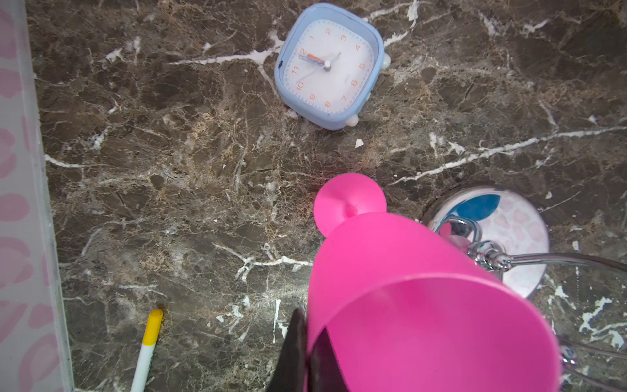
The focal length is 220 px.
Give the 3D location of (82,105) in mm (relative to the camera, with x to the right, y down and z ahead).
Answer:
(-254, -97, 250)

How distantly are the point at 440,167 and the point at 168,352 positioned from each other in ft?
1.299

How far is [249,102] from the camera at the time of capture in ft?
0.815

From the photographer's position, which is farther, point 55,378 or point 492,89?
point 55,378

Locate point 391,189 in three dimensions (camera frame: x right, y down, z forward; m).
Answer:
(0.101, -0.007, 0.257)

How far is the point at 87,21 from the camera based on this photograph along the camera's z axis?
24.1 centimetres

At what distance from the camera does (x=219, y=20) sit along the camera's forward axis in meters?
0.240

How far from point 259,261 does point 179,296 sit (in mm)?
108

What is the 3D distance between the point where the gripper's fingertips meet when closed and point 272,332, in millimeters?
216

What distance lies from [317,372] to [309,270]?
0.686 feet

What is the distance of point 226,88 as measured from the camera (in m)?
0.247

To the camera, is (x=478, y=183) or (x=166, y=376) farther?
(x=166, y=376)

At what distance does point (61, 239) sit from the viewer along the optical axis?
0.266 m

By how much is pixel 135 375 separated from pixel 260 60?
15.15 inches

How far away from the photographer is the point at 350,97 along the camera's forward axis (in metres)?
0.211

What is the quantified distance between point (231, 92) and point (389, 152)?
191 mm

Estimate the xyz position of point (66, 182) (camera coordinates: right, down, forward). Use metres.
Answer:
(-0.282, -0.015, 0.259)

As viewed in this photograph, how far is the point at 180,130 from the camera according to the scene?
9.91 inches

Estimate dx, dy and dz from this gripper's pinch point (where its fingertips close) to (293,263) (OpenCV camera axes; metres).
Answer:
(-0.014, 0.026, 0.173)

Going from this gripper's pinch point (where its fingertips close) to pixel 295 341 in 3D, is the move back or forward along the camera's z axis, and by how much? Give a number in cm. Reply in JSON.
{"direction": "back", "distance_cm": 2.1}

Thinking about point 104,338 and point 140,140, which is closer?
point 140,140

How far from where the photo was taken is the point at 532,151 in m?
0.251

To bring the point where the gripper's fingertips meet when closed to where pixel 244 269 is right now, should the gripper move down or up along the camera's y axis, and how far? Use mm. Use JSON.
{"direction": "down", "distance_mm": 33}

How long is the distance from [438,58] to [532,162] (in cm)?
15.6

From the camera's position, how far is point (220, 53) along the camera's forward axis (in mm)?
243
